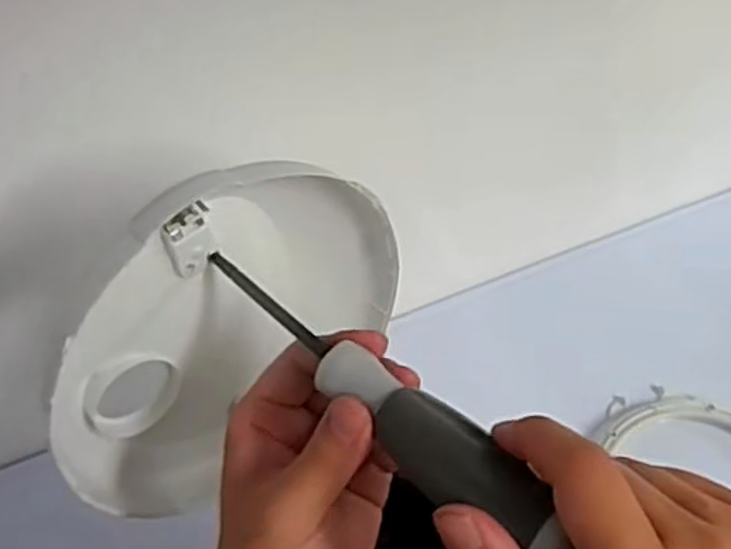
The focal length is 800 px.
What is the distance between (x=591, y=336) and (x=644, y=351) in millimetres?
49

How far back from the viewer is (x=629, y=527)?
0.819 ft

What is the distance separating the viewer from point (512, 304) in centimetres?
80.1

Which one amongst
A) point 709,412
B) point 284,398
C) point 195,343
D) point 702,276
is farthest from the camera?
point 702,276

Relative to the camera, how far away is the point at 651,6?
2.418 feet

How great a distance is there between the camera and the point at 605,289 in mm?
798

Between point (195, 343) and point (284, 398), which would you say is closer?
point (284, 398)

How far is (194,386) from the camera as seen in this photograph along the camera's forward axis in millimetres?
440

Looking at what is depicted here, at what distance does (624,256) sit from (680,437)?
0.198 metres

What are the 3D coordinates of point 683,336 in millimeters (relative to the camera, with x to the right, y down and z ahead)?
(298, 54, 771)

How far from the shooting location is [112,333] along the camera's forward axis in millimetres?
392

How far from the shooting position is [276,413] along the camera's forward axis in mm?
362

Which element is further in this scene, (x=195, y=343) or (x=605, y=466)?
(x=195, y=343)

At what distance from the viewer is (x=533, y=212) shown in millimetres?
798

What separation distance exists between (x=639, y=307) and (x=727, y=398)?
0.109 meters

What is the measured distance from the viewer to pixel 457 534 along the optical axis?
265mm

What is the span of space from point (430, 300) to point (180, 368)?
40.0cm

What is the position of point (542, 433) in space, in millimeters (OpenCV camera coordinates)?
(58, 51, 274)

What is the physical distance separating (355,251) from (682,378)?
1.367 feet

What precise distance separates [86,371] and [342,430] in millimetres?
153

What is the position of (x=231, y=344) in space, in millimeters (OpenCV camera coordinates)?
(-73, 36, 441)

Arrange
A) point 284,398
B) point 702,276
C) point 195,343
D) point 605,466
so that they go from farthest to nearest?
point 702,276
point 195,343
point 284,398
point 605,466
